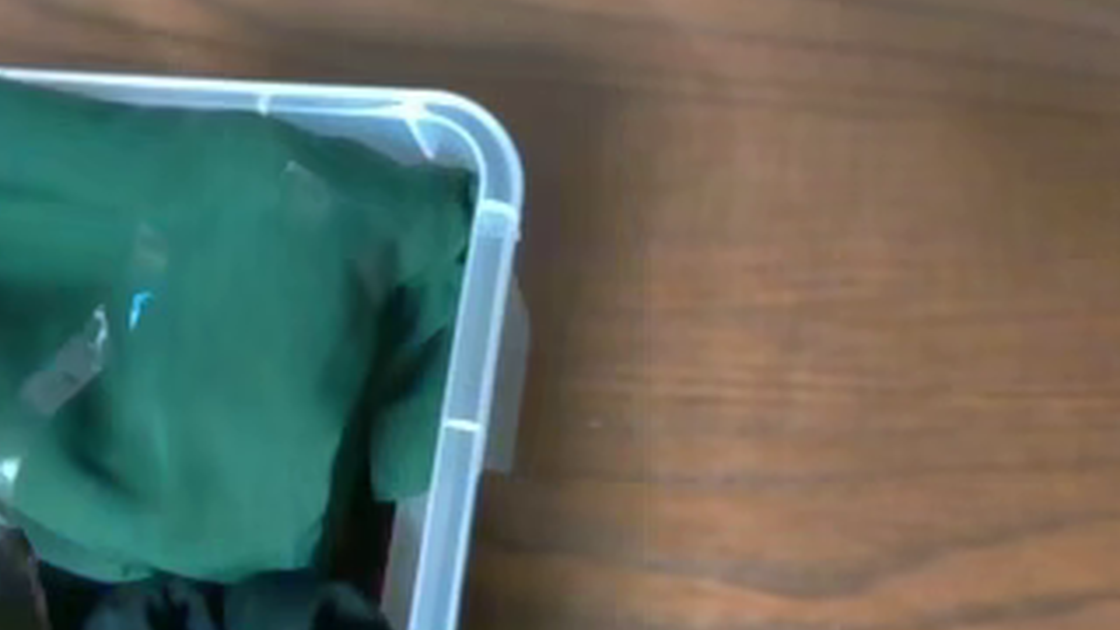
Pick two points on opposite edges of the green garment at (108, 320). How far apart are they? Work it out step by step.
Physical size ≈ 12.0 cm
Edges: (71, 567), (141, 110)
Size in the image = √((141 - 71)² + (567 - 110)²) = 462 px
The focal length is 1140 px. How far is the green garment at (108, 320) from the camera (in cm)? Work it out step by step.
Distance = focal length · physical size / size in the image = 1140 · 12.0 / 462 = 29.6 cm
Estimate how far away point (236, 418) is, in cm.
27.6
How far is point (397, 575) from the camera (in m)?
0.285
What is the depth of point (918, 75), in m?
0.439
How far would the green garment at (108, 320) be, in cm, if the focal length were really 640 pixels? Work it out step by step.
Distance = focal length · physical size / size in the image = 640 · 12.0 / 462 = 16.6 cm
